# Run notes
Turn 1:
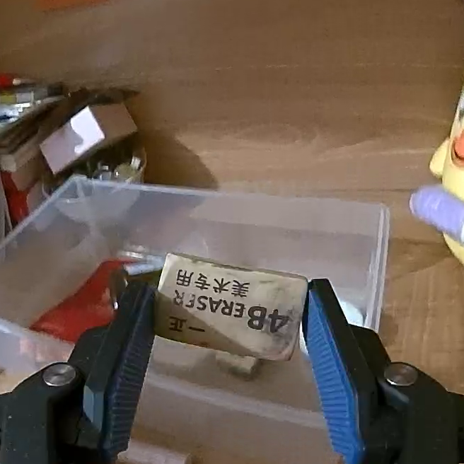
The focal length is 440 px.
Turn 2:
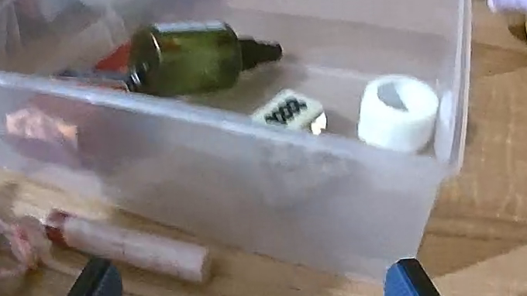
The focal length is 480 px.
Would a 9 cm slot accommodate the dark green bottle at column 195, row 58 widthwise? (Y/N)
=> Y
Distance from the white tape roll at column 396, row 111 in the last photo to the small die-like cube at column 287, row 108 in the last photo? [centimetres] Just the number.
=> 5.4
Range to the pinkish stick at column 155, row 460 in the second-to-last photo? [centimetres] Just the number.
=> 20.2
